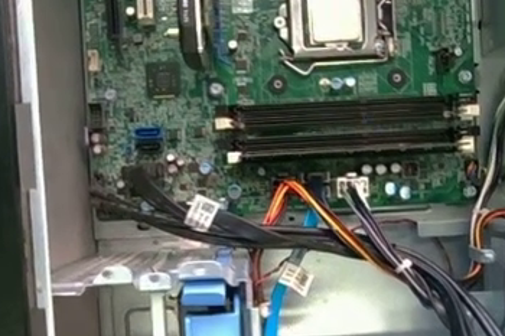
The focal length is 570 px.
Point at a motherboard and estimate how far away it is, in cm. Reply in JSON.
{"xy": [277, 3], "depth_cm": 35.9}
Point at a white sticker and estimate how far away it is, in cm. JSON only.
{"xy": [204, 211], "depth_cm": 29.0}
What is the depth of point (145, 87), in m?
0.360
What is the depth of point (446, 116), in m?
0.356
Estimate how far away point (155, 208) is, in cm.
31.3
